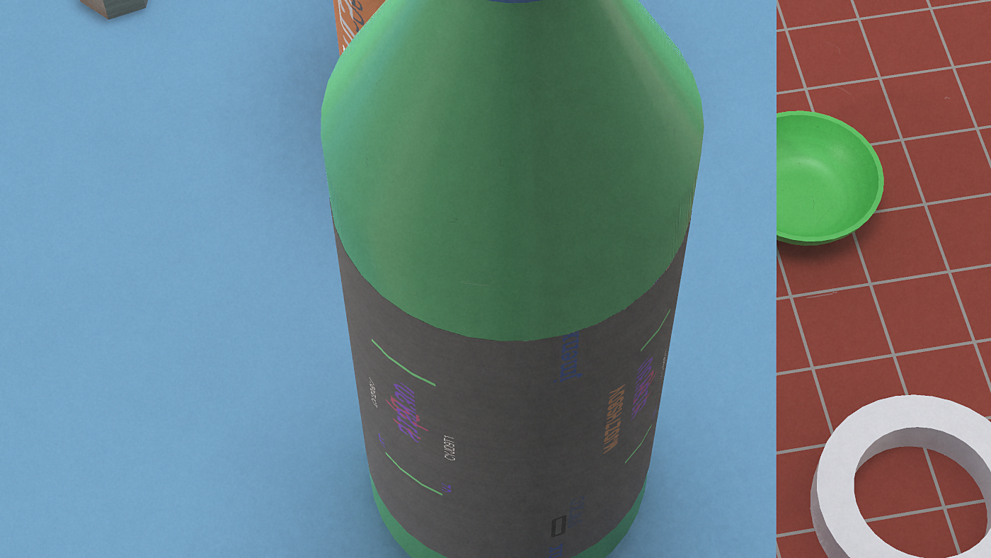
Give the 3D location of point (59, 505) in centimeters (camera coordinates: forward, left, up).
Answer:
(44.4, 10.6, -5.5)

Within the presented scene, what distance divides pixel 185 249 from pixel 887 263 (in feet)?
2.18

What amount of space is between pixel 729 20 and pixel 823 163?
0.59m

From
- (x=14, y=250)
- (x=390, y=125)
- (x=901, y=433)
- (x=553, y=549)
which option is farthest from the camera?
(x=901, y=433)

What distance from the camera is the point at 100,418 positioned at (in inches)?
17.97

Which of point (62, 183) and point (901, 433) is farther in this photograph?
point (901, 433)

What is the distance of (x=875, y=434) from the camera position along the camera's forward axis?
0.98m

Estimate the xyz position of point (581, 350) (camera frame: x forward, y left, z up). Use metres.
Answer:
(0.334, -0.016, -0.013)

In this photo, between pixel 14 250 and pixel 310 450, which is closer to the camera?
pixel 310 450

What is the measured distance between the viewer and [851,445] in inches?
38.63

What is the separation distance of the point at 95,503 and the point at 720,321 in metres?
0.16

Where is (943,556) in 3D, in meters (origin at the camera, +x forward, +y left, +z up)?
(0.974, -0.240, -0.148)

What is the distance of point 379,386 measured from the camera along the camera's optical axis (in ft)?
1.21

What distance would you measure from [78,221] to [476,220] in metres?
0.21

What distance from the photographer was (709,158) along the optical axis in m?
0.50

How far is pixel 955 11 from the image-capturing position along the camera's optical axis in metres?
1.16

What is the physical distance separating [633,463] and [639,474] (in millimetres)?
14

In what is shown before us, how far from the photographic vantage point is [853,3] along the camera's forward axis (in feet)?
3.83

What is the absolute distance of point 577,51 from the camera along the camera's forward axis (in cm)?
28.9

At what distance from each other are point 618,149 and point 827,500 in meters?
0.69

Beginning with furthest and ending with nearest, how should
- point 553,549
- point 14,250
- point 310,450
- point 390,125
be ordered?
1. point 14,250
2. point 310,450
3. point 553,549
4. point 390,125

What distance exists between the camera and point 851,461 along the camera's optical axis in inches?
38.45

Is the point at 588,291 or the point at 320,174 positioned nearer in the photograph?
the point at 588,291
